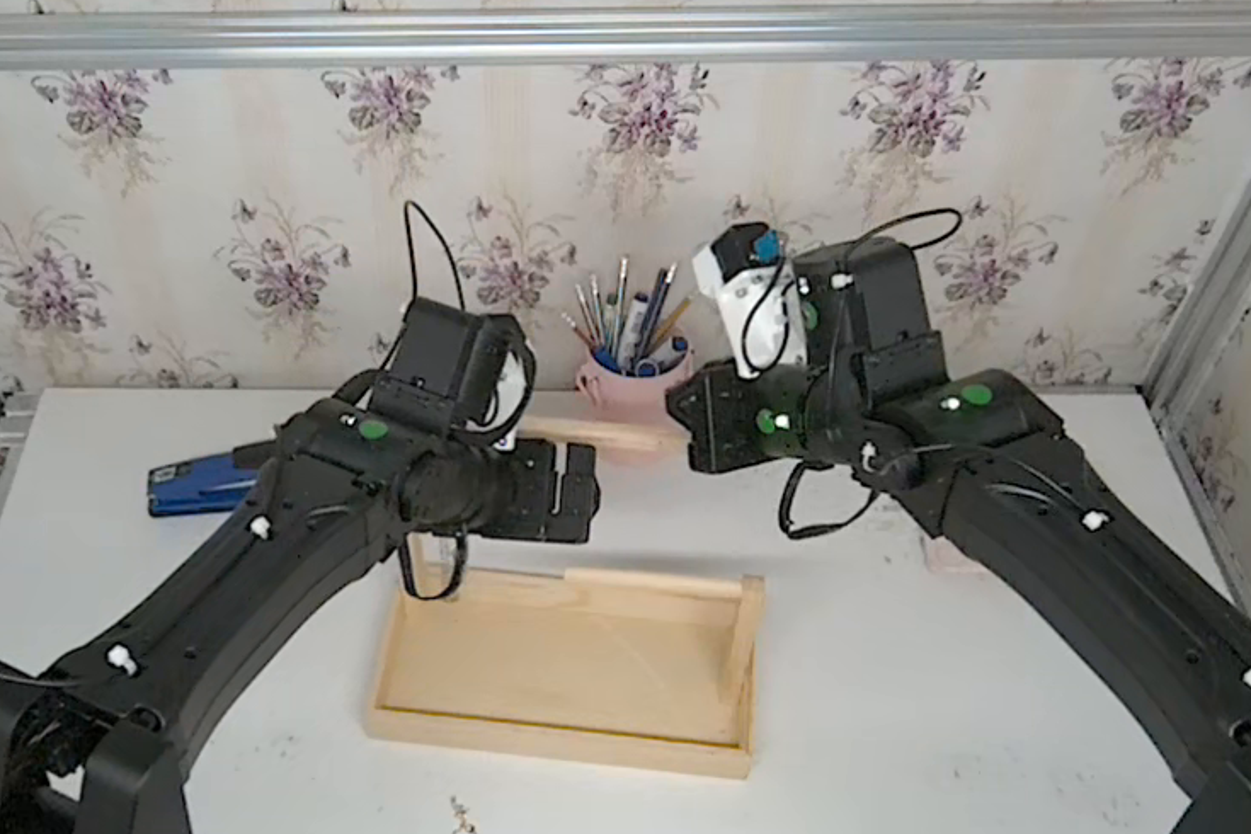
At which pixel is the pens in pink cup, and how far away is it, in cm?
(623, 329), 113.8 cm
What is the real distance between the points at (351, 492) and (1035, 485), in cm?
32.6
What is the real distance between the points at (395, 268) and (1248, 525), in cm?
83.5
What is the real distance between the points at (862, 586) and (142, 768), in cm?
72.0
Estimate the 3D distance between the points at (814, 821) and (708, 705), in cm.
12.6
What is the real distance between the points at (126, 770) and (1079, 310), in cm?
105.0
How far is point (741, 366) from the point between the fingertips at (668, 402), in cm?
11.5
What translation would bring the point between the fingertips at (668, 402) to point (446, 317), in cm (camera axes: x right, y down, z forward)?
-14.0, -3.2, -16.6
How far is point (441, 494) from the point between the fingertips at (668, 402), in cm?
25.0
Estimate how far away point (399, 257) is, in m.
1.151
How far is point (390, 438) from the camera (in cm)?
64.7
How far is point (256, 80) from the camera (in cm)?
102.1
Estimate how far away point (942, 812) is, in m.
0.945
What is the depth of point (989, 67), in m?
1.025
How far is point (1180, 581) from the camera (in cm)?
54.4
